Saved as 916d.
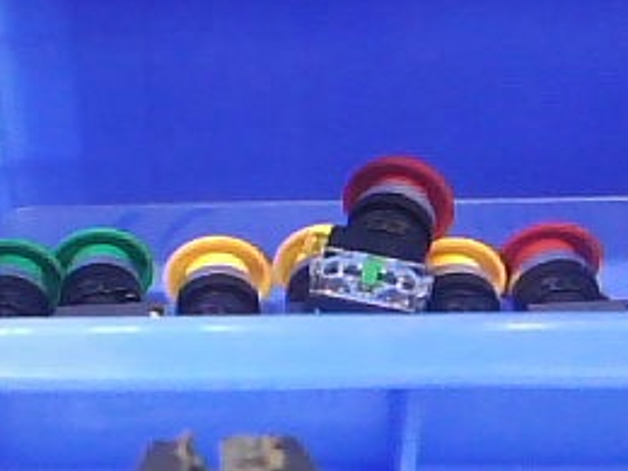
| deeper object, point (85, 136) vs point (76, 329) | Point (85, 136) |
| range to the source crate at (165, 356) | 0.163 meters |
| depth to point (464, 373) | 0.163 meters |
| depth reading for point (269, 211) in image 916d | 0.497 meters |
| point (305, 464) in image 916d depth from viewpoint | 0.113 meters |
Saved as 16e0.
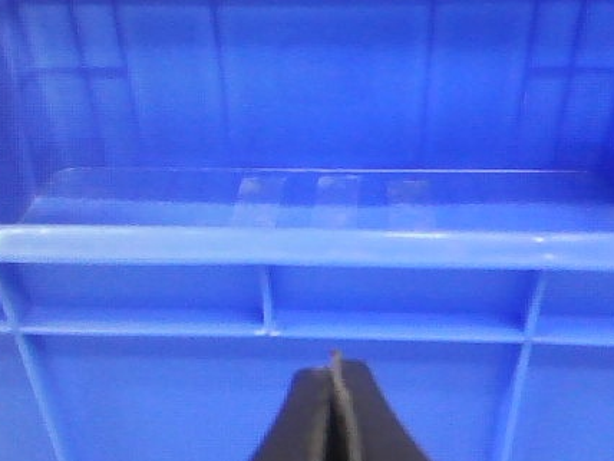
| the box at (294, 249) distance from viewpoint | 0.170 meters |
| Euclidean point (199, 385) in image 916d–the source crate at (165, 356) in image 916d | 0.006 meters |
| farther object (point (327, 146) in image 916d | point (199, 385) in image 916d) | Point (327, 146) in image 916d |
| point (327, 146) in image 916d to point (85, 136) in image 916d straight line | 0.099 meters |
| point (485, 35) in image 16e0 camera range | 0.455 meters |
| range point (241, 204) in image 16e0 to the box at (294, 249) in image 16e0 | 0.318 meters |
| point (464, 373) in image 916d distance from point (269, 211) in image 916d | 0.338 meters |
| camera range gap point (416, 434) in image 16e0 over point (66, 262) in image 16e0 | 0.037 meters |
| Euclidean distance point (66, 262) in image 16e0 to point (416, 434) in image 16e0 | 0.113 meters |
